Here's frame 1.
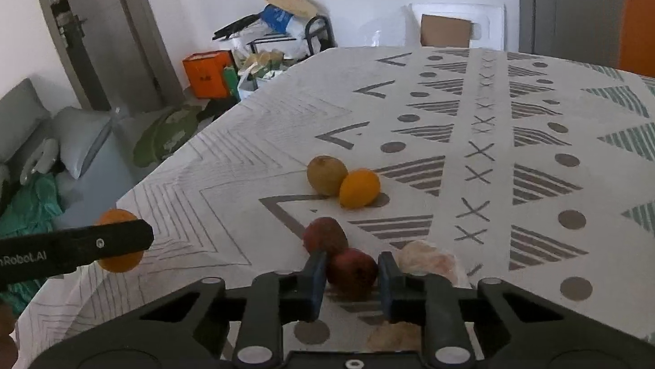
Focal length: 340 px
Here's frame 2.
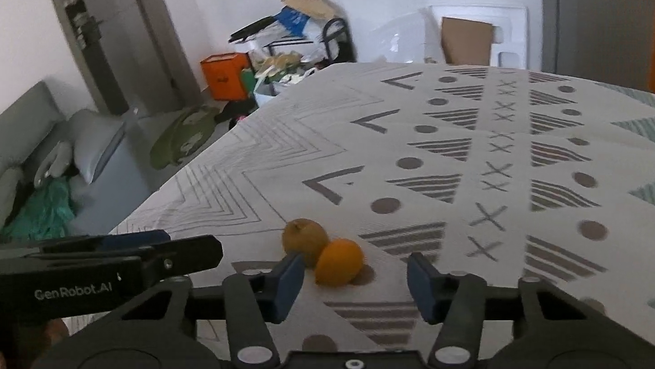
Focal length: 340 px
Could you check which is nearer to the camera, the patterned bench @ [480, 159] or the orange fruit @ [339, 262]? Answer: The orange fruit
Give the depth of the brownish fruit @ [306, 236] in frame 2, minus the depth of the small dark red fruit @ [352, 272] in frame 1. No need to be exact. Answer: 2 inches
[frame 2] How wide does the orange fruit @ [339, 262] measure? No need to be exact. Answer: About 1 inch
